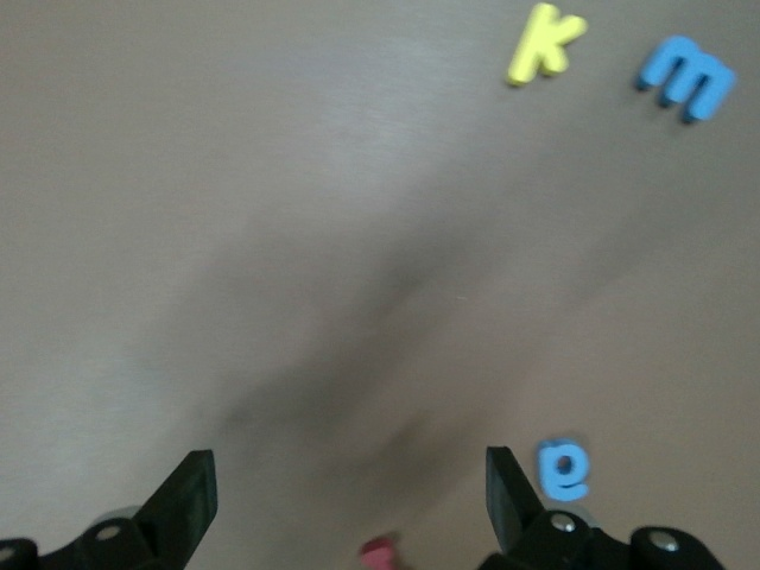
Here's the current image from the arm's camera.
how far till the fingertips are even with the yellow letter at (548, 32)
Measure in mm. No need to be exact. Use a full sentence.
The yellow letter at (548, 32) lies ahead of the gripper tips, along the gripper axis, by 53 millimetres.
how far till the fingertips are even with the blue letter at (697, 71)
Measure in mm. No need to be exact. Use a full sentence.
The blue letter at (697, 71) lies ahead of the gripper tips, along the gripper axis, by 55 millimetres.
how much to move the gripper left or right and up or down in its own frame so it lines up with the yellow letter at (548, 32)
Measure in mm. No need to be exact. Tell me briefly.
Go 83 millimetres to the right and 165 millimetres up.
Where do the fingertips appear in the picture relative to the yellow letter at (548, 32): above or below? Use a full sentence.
In the picture, the fingertips are below the yellow letter at (548, 32).
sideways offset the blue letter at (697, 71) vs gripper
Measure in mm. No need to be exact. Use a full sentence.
The off-center distance of the blue letter at (697, 71) from the gripper centerline is 151 millimetres to the right.
